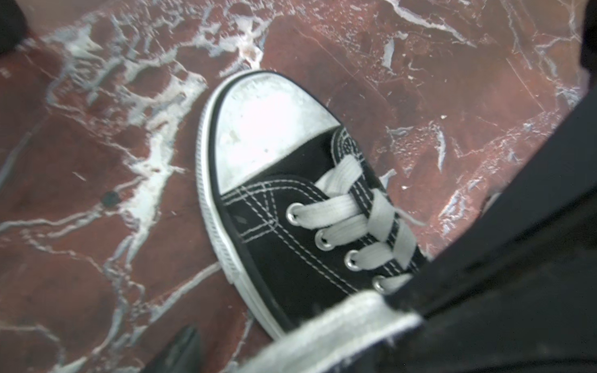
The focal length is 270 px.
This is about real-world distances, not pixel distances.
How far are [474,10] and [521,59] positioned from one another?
6.7cm

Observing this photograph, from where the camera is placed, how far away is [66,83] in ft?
0.509

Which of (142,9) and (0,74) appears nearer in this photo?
(0,74)

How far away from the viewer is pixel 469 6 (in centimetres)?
27.8

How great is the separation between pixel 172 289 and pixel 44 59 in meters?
0.146

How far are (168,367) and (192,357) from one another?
1.5 cm

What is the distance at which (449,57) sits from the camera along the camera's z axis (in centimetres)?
24.1

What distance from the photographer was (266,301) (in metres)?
0.118

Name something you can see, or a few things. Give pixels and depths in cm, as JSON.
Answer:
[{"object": "white toe cap", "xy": [264, 129], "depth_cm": 12.7}]

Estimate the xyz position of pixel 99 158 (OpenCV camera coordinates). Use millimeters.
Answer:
(-106, -14, 146)

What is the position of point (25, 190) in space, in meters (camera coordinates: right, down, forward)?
(-0.133, 0.002, 0.133)

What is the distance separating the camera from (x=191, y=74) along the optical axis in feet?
0.576

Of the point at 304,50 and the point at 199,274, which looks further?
the point at 304,50

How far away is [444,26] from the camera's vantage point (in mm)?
256

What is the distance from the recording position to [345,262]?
125 mm

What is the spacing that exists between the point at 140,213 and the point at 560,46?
43.1cm

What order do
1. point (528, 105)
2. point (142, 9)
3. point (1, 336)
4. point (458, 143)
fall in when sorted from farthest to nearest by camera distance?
point (528, 105) > point (458, 143) > point (142, 9) > point (1, 336)

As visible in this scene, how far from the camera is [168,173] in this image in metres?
0.151
